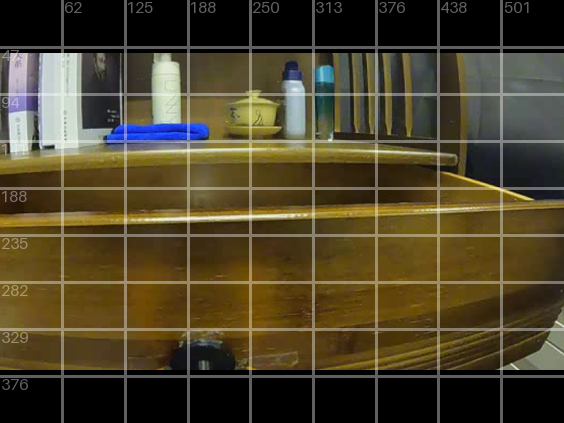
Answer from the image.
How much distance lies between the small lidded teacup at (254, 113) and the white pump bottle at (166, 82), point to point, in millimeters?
~135 millimetres.
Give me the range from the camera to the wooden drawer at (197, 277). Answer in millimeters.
~123 millimetres.
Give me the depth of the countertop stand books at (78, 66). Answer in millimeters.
~339 millimetres.
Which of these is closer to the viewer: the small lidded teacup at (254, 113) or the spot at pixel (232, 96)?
The small lidded teacup at (254, 113).
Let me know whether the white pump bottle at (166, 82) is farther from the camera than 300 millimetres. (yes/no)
Yes.
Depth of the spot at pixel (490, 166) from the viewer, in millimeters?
~998 millimetres.
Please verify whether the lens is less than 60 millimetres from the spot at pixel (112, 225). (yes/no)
No.
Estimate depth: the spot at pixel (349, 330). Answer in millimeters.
~146 millimetres.
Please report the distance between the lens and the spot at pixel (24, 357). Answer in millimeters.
~115 millimetres.
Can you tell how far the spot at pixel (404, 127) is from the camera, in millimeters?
~422 millimetres.
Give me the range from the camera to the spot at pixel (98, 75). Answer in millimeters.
~396 millimetres.
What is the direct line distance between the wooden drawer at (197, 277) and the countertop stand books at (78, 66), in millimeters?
~376 millimetres.
